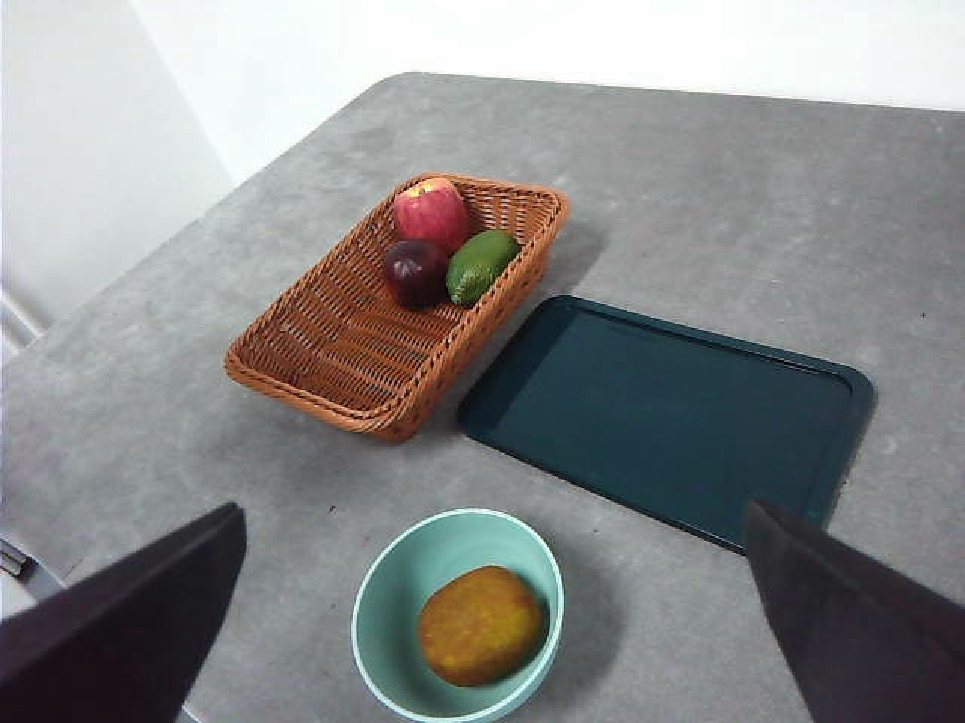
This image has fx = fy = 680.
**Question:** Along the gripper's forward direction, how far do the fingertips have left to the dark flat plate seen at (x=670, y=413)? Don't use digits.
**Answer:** thirty-four centimetres

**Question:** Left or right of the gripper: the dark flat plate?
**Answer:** right

